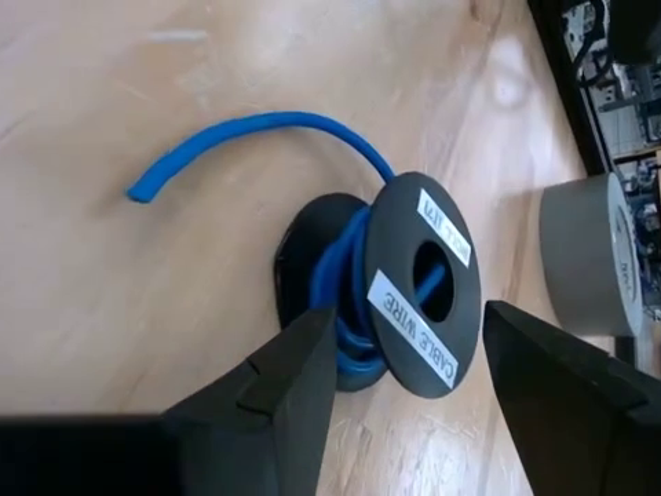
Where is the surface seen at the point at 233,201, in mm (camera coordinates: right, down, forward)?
(-26, -13, 125)

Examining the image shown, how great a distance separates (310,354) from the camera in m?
0.08

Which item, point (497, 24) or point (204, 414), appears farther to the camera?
point (497, 24)

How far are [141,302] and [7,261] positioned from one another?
26 millimetres

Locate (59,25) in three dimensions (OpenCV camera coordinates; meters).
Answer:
(-0.056, -0.047, 0.097)

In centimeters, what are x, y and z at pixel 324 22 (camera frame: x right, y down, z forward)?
(-0.2, -8.3, 16.5)

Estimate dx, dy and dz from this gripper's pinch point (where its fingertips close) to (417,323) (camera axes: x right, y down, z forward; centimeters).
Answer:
(0.5, 0.3, 1.6)

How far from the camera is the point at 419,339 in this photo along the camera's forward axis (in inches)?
4.86

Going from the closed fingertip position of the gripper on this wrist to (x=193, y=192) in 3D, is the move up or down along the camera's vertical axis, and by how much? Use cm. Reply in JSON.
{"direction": "up", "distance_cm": 3.2}

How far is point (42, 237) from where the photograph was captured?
90 millimetres

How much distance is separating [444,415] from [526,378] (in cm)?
12.8

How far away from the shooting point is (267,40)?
5.61 inches

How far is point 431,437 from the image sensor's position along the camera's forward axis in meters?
0.19

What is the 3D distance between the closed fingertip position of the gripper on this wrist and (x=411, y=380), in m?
0.02

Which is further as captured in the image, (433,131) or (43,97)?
(433,131)

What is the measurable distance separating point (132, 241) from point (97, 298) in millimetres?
14

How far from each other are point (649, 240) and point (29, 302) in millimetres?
3655

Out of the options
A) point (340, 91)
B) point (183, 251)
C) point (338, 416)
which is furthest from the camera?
point (340, 91)

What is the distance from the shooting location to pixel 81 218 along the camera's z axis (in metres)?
0.10

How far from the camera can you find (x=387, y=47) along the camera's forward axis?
0.647ft

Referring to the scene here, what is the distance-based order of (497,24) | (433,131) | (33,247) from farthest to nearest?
(497,24) → (433,131) → (33,247)

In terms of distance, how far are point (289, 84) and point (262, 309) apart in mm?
74

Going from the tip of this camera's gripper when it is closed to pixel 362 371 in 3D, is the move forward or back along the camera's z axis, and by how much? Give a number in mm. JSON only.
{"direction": "forward", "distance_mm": 38}

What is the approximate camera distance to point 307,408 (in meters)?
0.08

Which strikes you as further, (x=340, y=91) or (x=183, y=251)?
(x=340, y=91)

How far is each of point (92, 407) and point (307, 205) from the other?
0.08 m

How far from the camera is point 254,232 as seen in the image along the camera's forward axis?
129 millimetres
